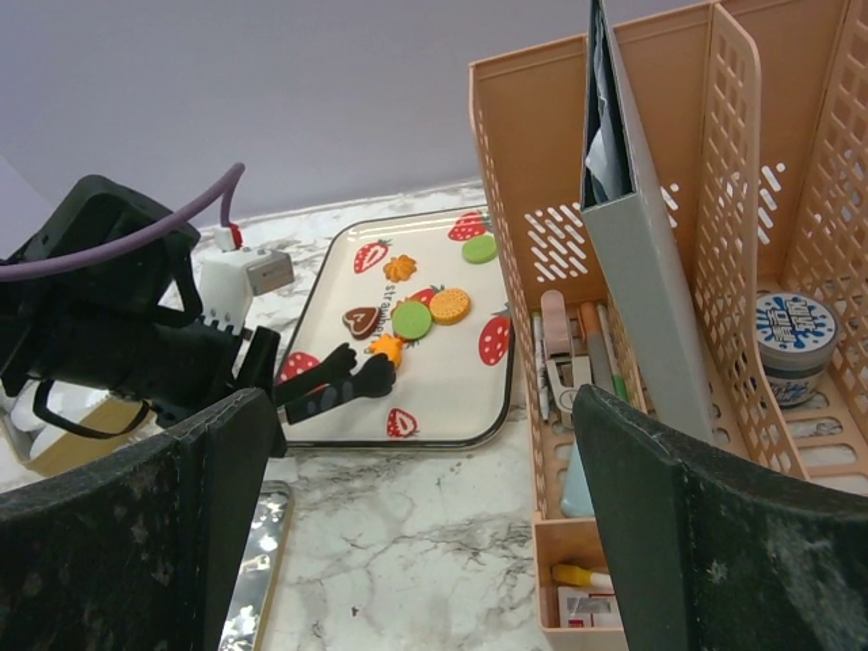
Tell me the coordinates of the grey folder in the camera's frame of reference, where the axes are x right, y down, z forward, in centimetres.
(6.5, -3.9, 18.3)
